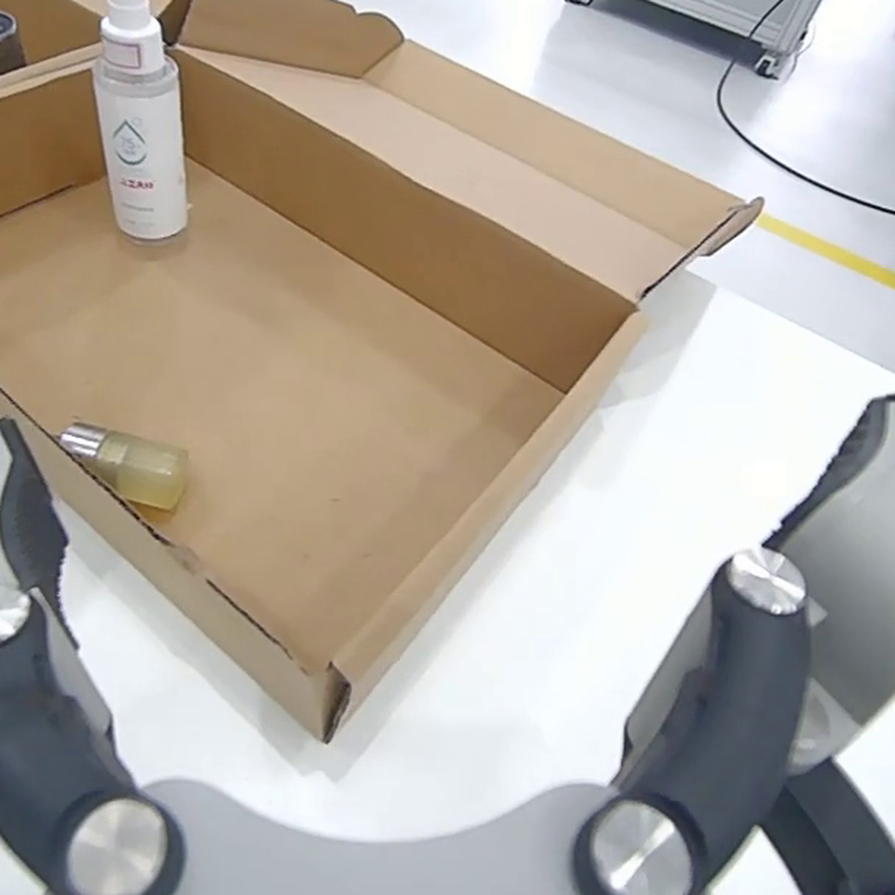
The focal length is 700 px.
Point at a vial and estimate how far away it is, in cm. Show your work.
Location: (132, 470)
Opposite edges: (65, 450), (184, 486)
Apparent size = sqrt((184 - 65)**2 + (486 - 450)**2) = 124 px
Real size ~ 4.8 cm
Distance = focal length * real size / apparent size = 700 * 4.8 / 124 = 27.1 cm
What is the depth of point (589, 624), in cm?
29.2
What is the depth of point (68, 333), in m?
0.347
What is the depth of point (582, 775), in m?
0.252
